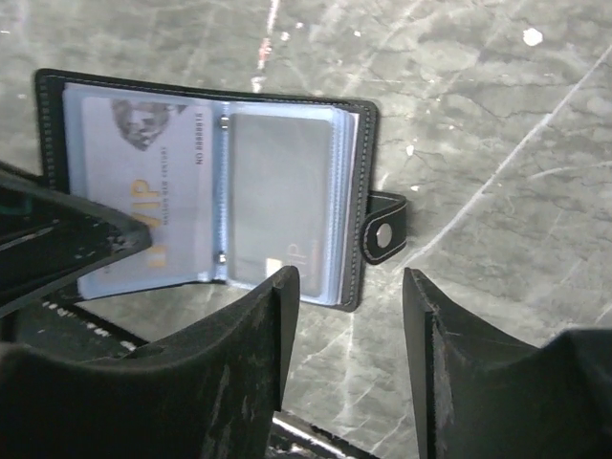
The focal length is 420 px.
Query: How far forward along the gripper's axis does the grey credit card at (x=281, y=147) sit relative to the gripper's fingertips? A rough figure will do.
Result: Approx. 7 cm.
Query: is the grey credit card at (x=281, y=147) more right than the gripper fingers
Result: no
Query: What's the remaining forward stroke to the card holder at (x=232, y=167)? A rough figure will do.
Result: Estimated 8 cm.
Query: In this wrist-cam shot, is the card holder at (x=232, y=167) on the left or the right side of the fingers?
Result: Left, no doubt.
